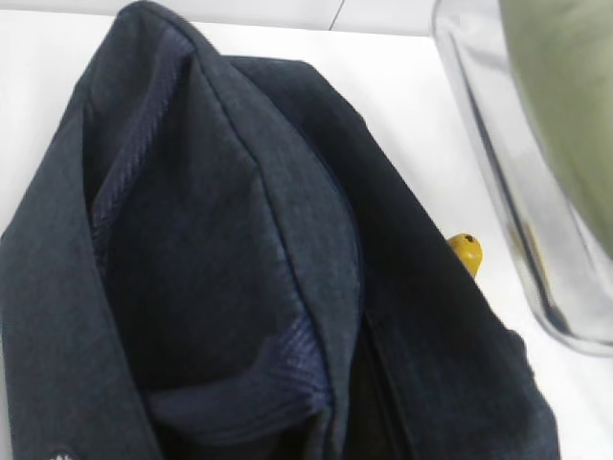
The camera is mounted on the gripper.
Work out how far point [385, 22] is from the camera's viewpoint. Answer in a sentence.
It's 61.7 centimetres away.
Work out how far point [385, 89] is from the camera's viewpoint. Answer in a sentence.
It's 57.7 centimetres away.
Work out how far point [248, 34] is from the camera's viewpoint. Answer in a sentence.
It's 53.2 centimetres away.
Work out how far point [11, 146] is from the camera's viewpoint. Answer in a sentence.
It's 35.2 centimetres away.
Work out how far point [403, 139] is from the camera's viewpoint. Answer in a sentence.
It's 54.2 centimetres away.
Work out how far point [583, 445] is from the camera's viewpoint. Answer in a sentence.
It's 40.8 centimetres away.
